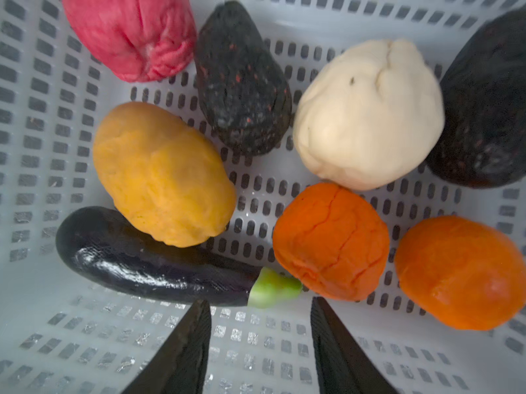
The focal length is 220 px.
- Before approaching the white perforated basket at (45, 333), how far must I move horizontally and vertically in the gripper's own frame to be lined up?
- 115 mm left, 32 mm down.
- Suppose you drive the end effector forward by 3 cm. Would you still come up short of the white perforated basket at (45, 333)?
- No.
